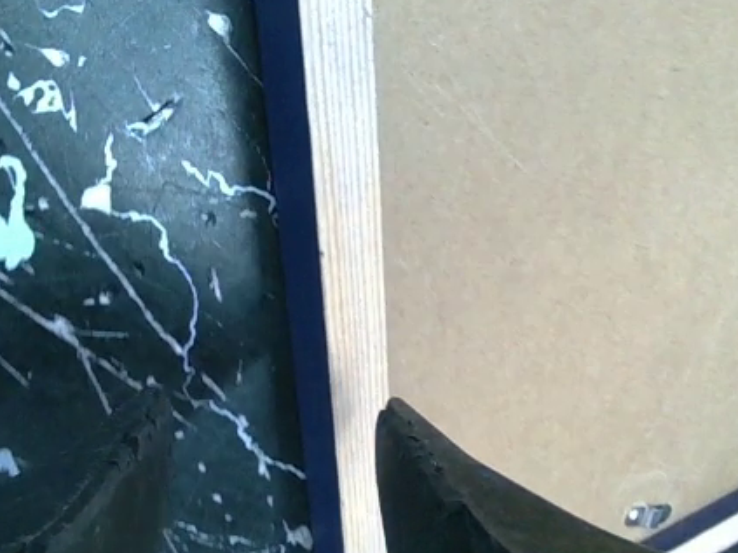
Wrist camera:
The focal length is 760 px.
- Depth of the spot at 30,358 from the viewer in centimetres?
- roughly 14.0 centimeters
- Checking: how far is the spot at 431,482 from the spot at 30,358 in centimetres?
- roughly 8.6 centimeters
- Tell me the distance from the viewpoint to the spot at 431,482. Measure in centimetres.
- roughly 9.8 centimeters
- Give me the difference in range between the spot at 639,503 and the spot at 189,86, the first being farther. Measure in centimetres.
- roughly 13.1 centimeters
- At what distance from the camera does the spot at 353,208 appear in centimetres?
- roughly 15.7 centimeters
